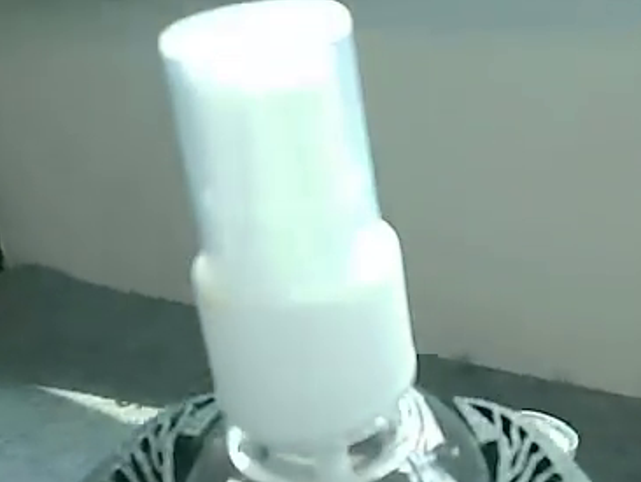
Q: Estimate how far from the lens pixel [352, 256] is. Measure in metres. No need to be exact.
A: 0.09 metres from the camera.
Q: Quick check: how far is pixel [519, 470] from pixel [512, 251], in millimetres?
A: Estimated: 353 millimetres.
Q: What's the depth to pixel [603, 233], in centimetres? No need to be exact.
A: Somewhere near 41 centimetres.
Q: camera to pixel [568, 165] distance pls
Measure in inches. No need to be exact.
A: 16 inches.
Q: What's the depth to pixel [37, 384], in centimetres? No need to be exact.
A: Roughly 52 centimetres.
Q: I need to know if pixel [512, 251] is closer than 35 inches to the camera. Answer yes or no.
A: yes
